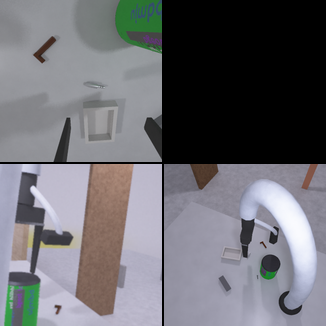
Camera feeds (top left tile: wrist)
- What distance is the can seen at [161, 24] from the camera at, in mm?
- Roughly 62mm.
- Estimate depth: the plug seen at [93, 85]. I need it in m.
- Roughly 0.178m.
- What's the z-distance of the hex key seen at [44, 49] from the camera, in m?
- Roughly 0.154m.
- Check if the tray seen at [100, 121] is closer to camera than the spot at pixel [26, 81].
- No.
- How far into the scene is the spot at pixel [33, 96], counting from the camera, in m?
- Roughly 0.195m.
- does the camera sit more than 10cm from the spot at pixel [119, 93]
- Yes.
